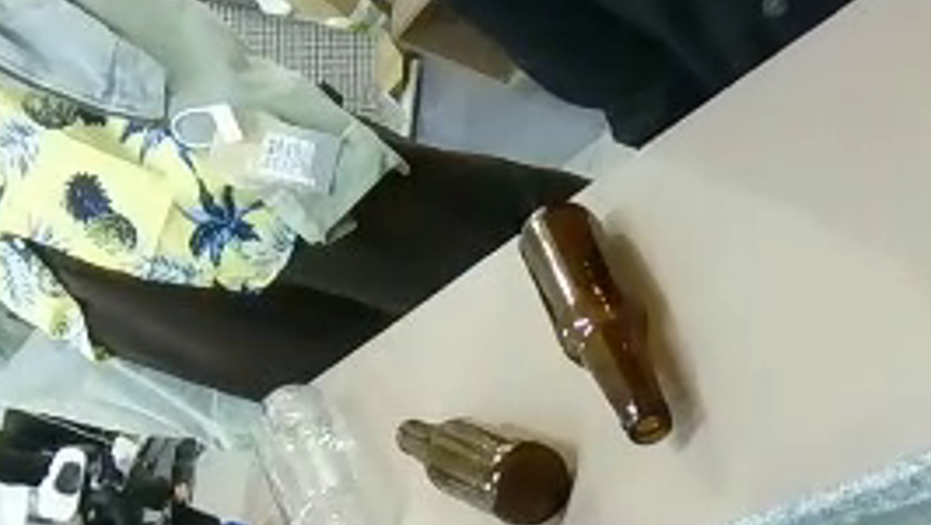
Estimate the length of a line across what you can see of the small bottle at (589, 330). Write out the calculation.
Real span ≈ 5.0 cm
Endpoints: (561, 344), (640, 305)
Span in pixels = √((640 − 561)² + (344 − 305)²) = 88 px
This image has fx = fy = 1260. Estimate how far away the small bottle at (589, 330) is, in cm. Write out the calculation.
Distance from the camera = focal length × real span / span in pixels = 1260 × 5.0 / 88 = 71.6 cm
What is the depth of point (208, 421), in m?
1.41
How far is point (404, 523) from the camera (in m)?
0.94
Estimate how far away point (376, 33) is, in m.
3.25
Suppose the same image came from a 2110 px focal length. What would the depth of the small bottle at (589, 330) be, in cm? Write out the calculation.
Distance from the camera = focal length × real span / span in pixels = 2110 × 5.0 / 88 = 119.9 cm
